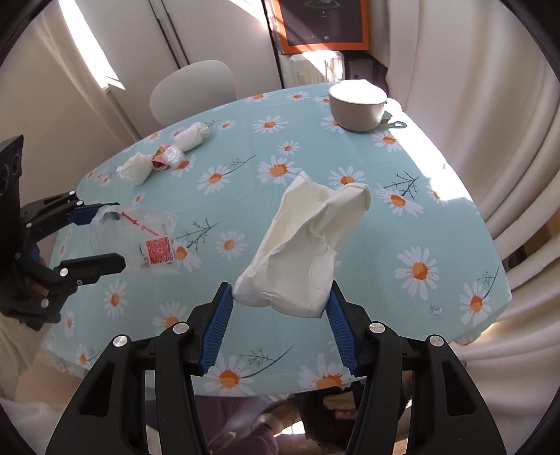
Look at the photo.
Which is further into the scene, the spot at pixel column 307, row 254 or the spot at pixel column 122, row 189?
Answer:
The spot at pixel column 122, row 189.
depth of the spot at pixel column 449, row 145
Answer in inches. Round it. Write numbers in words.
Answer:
Twenty inches.
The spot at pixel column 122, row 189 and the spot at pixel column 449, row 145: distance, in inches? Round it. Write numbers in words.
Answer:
Thirty-nine inches.
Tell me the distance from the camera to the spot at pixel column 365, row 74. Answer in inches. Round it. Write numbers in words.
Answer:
Thirty-four inches.
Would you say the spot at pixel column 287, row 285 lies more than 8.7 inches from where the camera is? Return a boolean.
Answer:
False
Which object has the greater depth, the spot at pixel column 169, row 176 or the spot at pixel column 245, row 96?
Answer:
The spot at pixel column 245, row 96.
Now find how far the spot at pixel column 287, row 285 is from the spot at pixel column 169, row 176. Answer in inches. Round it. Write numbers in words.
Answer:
Fifteen inches.
